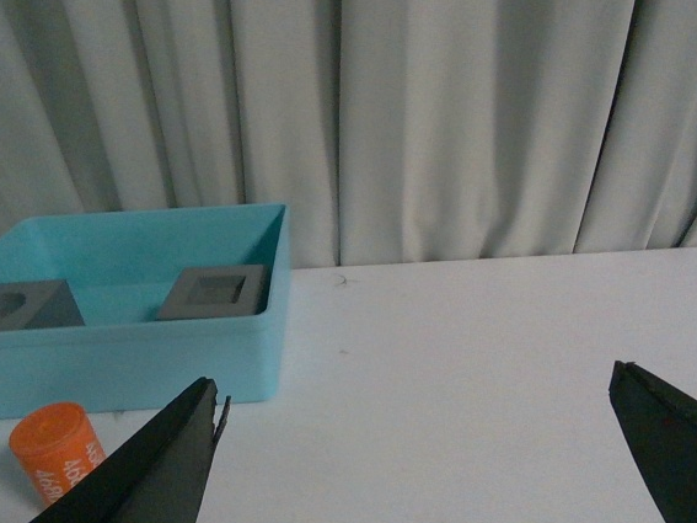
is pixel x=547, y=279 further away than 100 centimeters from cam No
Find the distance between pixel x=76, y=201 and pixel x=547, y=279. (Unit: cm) Estimated: 59.9 centimeters.
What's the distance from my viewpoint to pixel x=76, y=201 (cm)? It's roughly 61.0 centimeters from the lens.
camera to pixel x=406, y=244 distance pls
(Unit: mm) I'd estimate 653 millimeters.
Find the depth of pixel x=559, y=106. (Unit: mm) Maybe 549 millimeters.
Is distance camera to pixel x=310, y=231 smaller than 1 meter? Yes
